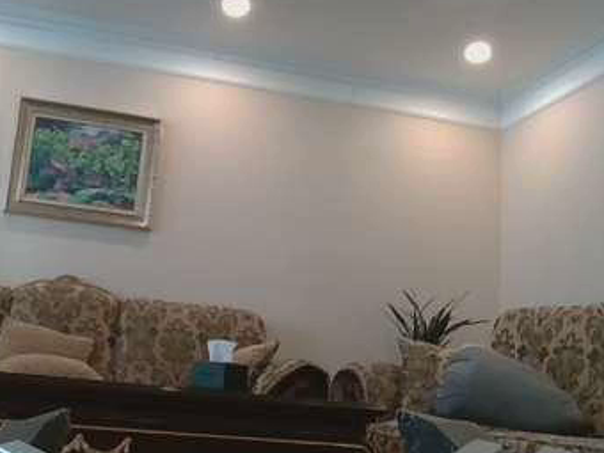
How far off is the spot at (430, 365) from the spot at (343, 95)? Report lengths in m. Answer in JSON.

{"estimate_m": 2.157}

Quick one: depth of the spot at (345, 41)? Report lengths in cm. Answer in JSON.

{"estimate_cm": 405.6}

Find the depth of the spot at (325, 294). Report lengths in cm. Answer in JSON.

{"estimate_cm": 400.3}

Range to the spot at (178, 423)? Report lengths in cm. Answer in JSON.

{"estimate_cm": 155.6}

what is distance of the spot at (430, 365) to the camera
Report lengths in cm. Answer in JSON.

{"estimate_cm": 267.2}

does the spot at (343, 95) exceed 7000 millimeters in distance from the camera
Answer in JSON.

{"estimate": false}

